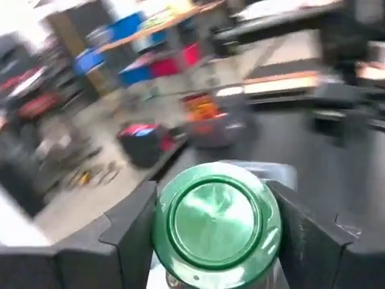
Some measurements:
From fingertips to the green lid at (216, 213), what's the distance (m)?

Estimated at 0.022m.

